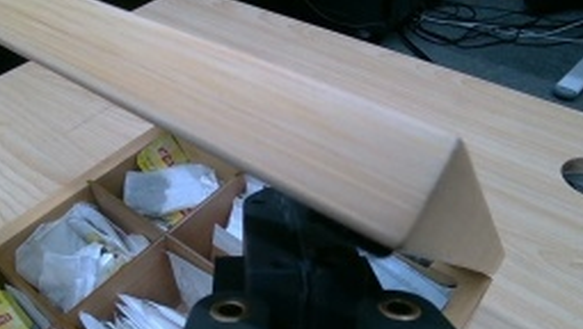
> What's the 3D distance the box near column 33, row 250 to the point at column 248, row 26? Answer in a sentence.
The actual distance between the box near column 33, row 250 and the point at column 248, row 26 is close to 16.4 in.
> The box near column 33, row 250 — depth? Answer in a sentence.
The distance between the lens and the box near column 33, row 250 is 10.5 in.
> Compare the point at column 488, row 28 with the point at column 424, row 268: which one is closer to the camera? Answer in a sentence.
Depth-wise, of the point at column 488, row 28 and the point at column 424, row 268, the nearer is the point at column 424, row 268.
> Taking depth into account, what's the distance between the point at column 161, row 218 and the point at column 513, row 161? Answer in a sentence.
The point at column 161, row 218 and the point at column 513, row 161 are 11.5 in apart.
> Need depth of the point at column 513, row 161 from the camera. Answer in a sentence.
In this image, the depth of the point at column 513, row 161 is roughly 16.8 in.
> is the point at column 161, row 218 closer than 20 in to the camera
yes
> For this image, determine the depth of the point at column 248, row 26. Answer in a sentence.
Relative to the camera, the point at column 248, row 26 sits at a depth of 24.0 in.
